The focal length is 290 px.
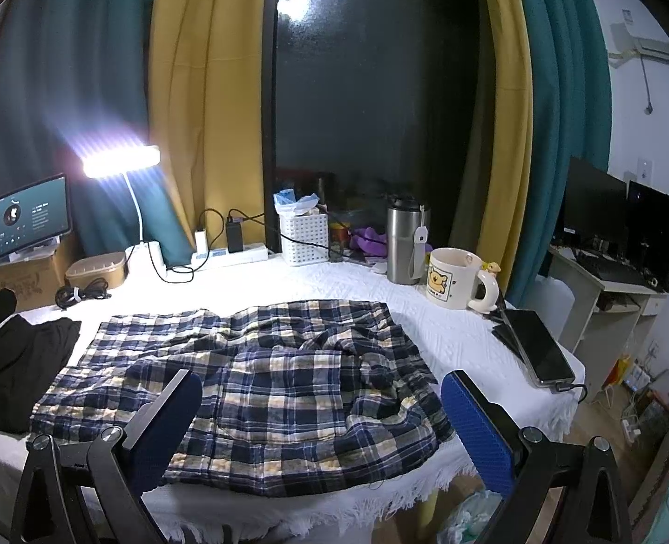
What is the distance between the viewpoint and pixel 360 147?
0.703 metres

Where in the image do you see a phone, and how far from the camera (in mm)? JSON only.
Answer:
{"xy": [541, 350], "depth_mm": 324}

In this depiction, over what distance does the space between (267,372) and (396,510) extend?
204mm

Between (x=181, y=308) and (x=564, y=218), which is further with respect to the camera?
(x=564, y=218)

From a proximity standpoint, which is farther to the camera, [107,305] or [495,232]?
[495,232]

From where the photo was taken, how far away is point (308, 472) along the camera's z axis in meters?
0.186

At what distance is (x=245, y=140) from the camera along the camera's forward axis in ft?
1.865

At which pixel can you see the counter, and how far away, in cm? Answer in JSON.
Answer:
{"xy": [455, 339], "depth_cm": 39.1}

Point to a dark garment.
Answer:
(22,368)

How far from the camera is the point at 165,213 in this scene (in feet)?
1.813

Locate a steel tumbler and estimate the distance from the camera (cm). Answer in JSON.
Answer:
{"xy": [403, 246], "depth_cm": 51.9}

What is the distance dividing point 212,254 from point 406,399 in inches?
22.30

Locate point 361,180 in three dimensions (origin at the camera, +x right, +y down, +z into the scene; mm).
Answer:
(74, -245, 742)

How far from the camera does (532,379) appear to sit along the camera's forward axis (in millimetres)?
289

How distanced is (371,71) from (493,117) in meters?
0.356

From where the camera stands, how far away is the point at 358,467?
0.617 feet

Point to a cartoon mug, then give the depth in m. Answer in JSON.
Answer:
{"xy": [457, 277], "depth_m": 0.443}

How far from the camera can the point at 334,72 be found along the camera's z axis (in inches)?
23.72

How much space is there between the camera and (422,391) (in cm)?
24.1

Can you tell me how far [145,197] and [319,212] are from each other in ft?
1.283

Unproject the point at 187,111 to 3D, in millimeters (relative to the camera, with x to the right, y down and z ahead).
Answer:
(-315, -358, 498)

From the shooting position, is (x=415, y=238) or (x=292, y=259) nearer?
(x=415, y=238)

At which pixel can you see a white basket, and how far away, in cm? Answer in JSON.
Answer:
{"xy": [303, 237], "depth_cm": 62.1}
